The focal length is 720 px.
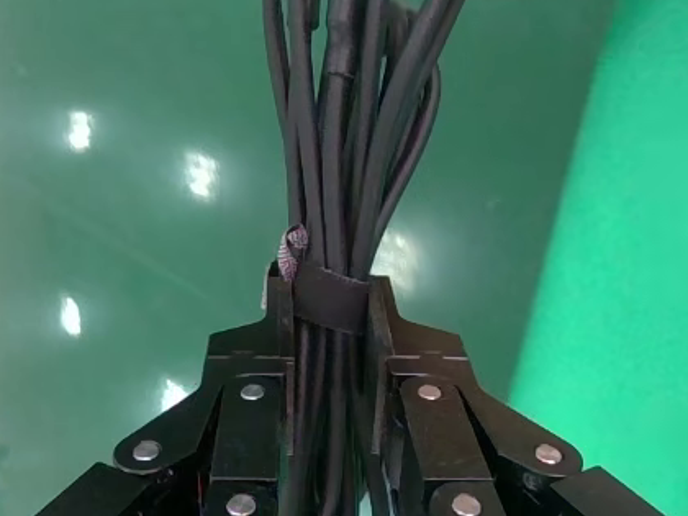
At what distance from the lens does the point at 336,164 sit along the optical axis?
14.8 cm

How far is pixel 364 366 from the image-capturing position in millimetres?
156

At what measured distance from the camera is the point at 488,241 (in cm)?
43.6

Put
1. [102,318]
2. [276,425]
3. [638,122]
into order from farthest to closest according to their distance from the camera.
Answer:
[102,318] > [638,122] > [276,425]

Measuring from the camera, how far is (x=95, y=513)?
0.091 m

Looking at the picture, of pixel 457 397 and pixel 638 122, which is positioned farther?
pixel 638 122

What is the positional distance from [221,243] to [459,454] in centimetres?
52.5

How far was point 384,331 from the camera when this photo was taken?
0.140 metres

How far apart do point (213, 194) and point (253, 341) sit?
0.487 m

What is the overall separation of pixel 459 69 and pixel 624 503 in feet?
1.199

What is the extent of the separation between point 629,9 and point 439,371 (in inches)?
11.98

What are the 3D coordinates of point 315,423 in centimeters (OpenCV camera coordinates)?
(-0.7, 3.7, 15.7)

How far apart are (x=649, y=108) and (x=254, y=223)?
31.1cm

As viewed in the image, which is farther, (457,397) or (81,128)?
(81,128)

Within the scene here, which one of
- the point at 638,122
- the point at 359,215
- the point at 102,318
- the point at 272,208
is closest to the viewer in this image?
the point at 359,215

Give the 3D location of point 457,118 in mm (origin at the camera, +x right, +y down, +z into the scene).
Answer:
(67, -83, 438)

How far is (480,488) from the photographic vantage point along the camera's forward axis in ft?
0.319

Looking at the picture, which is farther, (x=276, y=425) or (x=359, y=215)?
(x=359, y=215)

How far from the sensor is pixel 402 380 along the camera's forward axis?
0.415ft

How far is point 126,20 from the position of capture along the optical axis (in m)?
0.665

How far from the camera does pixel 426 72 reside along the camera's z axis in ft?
0.493

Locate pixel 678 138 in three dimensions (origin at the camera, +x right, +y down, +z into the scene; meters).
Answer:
(0.162, -0.058, 0.362)

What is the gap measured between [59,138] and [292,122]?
0.723 metres
